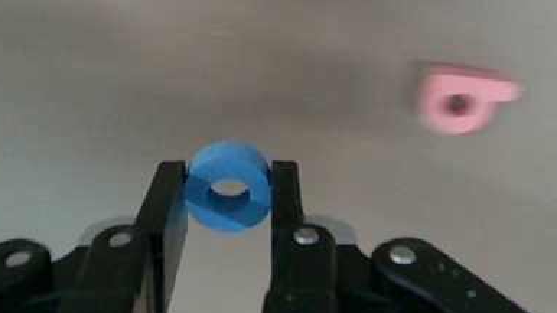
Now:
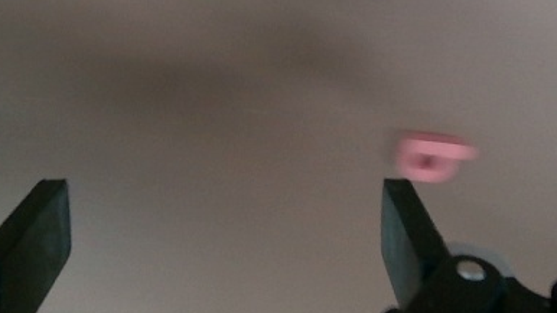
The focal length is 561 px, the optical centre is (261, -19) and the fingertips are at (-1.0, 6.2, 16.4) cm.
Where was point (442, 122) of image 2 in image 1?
[479, 52]
